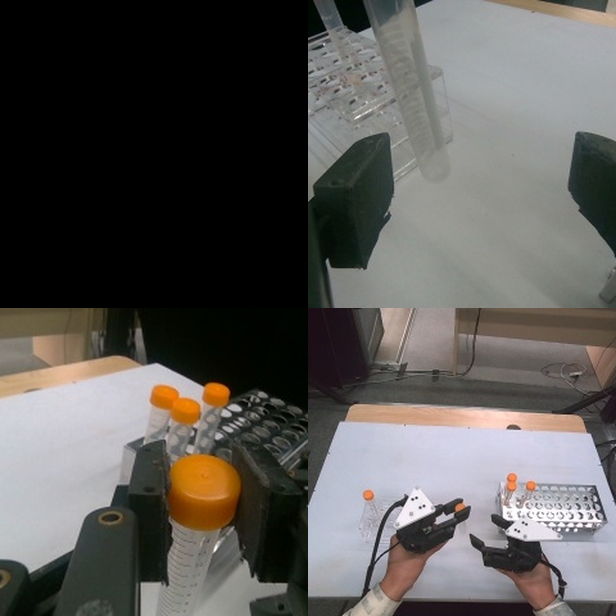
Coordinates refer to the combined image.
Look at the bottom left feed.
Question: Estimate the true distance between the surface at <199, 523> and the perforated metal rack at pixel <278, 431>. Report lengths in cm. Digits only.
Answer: 27.2

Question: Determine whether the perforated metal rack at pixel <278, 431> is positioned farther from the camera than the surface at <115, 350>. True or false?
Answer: False.

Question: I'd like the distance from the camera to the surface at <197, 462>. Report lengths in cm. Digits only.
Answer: 11.1

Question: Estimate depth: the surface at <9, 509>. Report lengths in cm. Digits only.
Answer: 29.4

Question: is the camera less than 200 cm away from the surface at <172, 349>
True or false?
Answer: True.

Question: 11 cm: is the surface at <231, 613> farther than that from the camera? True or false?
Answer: True.

